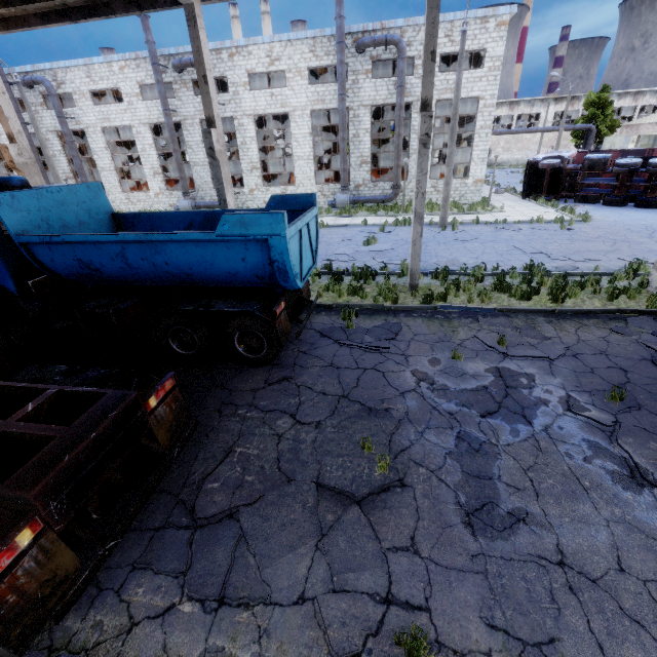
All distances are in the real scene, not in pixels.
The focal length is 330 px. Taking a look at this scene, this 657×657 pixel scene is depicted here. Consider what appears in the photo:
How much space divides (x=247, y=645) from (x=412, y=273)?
30.6 feet

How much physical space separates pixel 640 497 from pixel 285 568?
4569 mm

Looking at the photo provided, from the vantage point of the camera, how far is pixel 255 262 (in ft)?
20.4

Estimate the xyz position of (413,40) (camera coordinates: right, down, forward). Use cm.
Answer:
(558, -1897, 2164)

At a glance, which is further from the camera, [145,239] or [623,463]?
[145,239]

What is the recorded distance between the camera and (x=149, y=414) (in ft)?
14.1

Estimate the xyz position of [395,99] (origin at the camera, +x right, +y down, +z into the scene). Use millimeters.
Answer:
(4765, -16260, 23281)

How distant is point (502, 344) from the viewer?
747cm

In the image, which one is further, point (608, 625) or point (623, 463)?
point (623, 463)

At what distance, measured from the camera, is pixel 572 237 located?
50.4 feet

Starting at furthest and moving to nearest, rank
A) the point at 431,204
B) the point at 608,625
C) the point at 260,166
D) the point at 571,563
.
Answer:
1. the point at 260,166
2. the point at 431,204
3. the point at 571,563
4. the point at 608,625

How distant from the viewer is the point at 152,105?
1027 inches

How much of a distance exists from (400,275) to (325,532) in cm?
924

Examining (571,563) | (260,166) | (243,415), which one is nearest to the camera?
(571,563)

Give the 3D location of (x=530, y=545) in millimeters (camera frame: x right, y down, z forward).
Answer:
(2338, 2516, 3807)

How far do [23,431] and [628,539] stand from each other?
22.6 feet

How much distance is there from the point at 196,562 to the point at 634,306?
11.6 meters

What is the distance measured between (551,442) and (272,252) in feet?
18.1

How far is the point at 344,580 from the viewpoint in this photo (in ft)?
11.8

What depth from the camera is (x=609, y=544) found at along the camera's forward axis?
3.77m

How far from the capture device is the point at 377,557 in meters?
3.76

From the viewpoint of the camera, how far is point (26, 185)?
25.5 feet

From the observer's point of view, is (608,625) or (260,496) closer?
(608,625)
